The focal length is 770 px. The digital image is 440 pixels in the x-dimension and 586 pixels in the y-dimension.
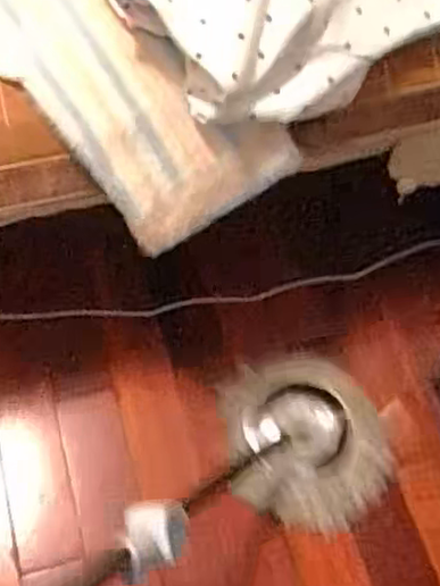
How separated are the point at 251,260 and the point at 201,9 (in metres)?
0.648

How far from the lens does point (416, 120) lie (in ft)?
2.965

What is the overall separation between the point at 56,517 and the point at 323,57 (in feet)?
2.547

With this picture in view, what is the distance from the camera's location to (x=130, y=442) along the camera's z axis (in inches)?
45.49

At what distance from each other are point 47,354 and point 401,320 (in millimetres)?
604

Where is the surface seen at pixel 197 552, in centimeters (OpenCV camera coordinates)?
(-3.5, 35.2, 111.0)

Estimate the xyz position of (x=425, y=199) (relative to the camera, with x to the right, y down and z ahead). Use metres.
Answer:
(0.332, -0.156, 1.269)

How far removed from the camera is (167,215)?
2.687 ft

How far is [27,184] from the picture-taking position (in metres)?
0.791

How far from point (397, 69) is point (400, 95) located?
0.031 meters

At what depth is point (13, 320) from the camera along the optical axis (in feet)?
4.039

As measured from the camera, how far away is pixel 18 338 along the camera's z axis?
4.013 ft

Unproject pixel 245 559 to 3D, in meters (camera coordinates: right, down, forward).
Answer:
(0.031, 0.366, 1.135)

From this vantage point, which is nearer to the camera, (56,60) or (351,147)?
(56,60)

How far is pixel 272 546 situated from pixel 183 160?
2.004 ft

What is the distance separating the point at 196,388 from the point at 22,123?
0.607m

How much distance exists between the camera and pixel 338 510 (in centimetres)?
116.1

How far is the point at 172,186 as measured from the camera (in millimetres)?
811

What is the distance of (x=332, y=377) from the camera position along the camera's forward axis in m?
1.236
